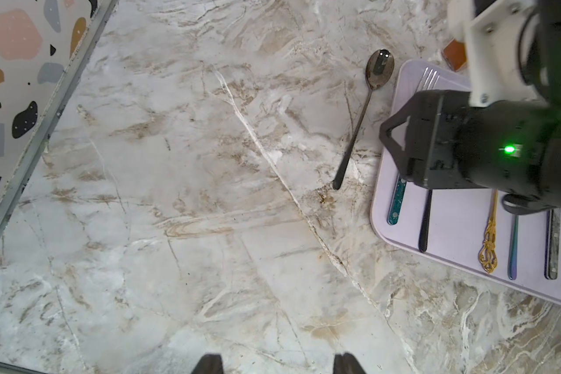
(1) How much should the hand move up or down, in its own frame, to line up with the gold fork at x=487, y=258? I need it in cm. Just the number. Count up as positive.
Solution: -14.6
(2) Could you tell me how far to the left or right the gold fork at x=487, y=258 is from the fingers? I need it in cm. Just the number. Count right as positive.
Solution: +26.7
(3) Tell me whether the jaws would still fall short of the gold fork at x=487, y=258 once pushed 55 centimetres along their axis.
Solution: No.
